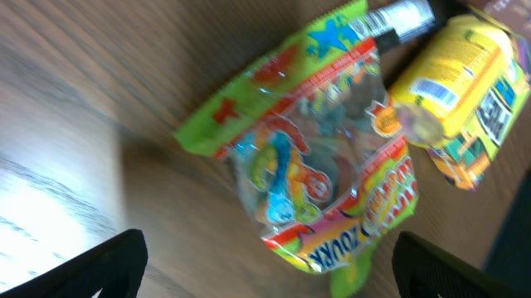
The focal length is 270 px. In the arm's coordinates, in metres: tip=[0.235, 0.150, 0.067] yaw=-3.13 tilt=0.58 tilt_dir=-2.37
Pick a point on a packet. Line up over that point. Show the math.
Packet: at (299, 119)
Where the gripper would land: (210, 194)
Gap right in the image ≈ 0.050 m
Gap up in the image ≈ 0.046 m
Image right, in the arm's axes = (cos(yaw), sin(yaw)) = (cos(-3.13), sin(-3.13)) = (-1.000, -0.012)
Image up, in the arm's axes = (-sin(yaw), cos(yaw)) = (0.012, -1.000)
Move = gap right * image right + gap up * image up = 0.050 * (-1.000, -0.012) + 0.046 * (0.012, -1.000) = (-0.049, -0.047) m
Goal = tip + move = (0.235, 0.150) + (-0.049, -0.047) = (0.186, 0.103) m
Length of the move = sqrt((-0.049)^2 + (-0.047)^2) = 0.068 m
Lined up before moving (within 0.02 m)? 0.068 >= 0.02, so no
